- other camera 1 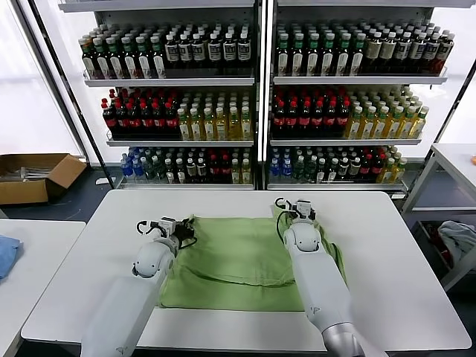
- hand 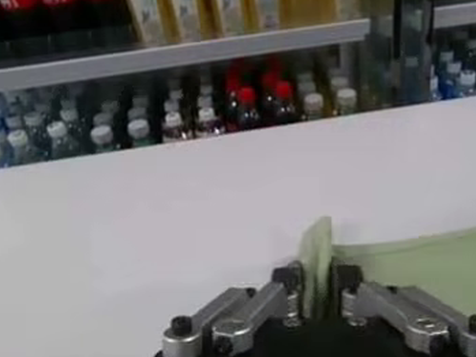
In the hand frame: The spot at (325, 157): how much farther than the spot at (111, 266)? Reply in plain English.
The spot at (325, 157) is 5.1 centimetres farther back.
